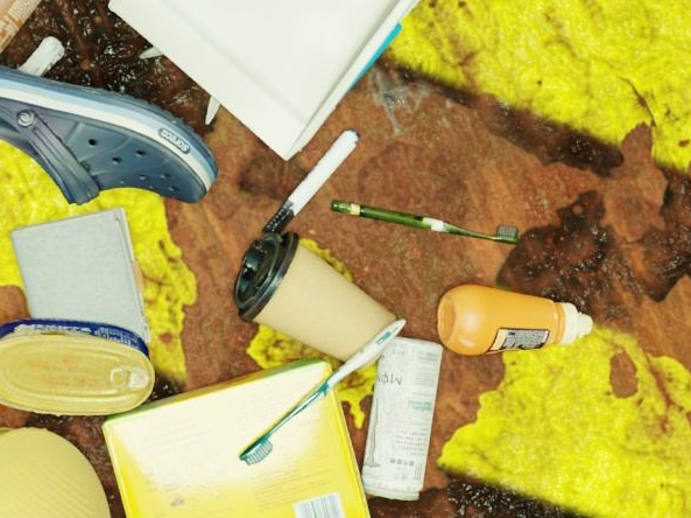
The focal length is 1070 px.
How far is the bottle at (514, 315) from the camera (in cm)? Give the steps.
Edges: (436, 320), (592, 320)
True size across the line of sight ≈ 14.8 cm
Size in pixels = 592 - 436 = 156 px
Depth = focal length * true size / size in pixels = 1070 * 14.8 / 156 = 101.5 cm
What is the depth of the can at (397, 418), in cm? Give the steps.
Edges: (412, 338), (390, 499)
True size across the line of sight ≈ 15.1 cm
Size in pixels = sqrt((412 - 390)^2 + (499 - 338)^2) = 162 px
Depth = focal length * true size / size in pixels = 1070 * 15.1 / 162 = 99.7 cm
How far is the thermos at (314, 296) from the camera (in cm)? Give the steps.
Edges: (246, 252), (363, 348)
True size across the line of sight ≈ 13.8 cm
Size in pixels = sqrt((363 - 246)^2 + (348 - 252)^2) = 151 px
Depth = focal length * true size / size in pixels = 1070 * 13.8 / 151 = 97.8 cm
